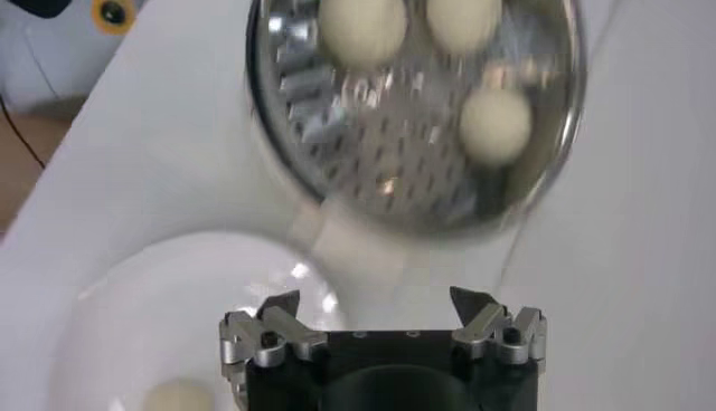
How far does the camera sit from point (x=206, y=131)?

42 centimeters.

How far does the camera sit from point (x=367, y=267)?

51 centimeters.

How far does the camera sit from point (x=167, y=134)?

40 centimeters.

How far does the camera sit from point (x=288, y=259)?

46 centimeters.

